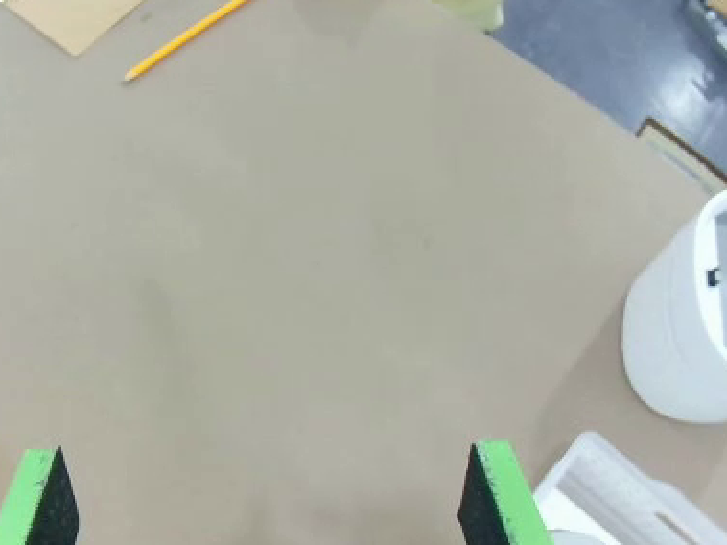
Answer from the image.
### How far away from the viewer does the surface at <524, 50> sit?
170.8 cm

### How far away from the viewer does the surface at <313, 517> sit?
47.4 cm

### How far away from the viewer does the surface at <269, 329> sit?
52.3 cm

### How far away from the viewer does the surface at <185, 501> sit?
47.4 cm

